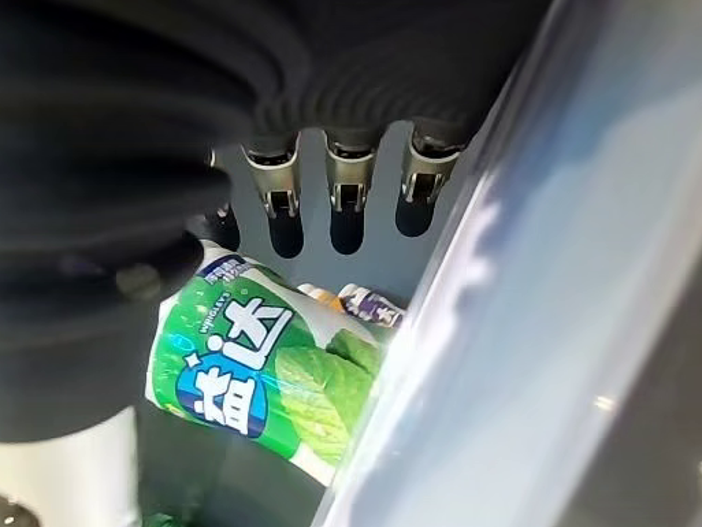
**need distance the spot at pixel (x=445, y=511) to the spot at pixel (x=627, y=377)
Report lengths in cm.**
3.2 cm

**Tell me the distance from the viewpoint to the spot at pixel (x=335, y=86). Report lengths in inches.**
3.1 in

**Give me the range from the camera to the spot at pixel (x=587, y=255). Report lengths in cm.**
6.4 cm

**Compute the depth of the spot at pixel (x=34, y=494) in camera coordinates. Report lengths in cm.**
5.9 cm

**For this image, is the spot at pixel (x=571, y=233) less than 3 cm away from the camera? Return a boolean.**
False

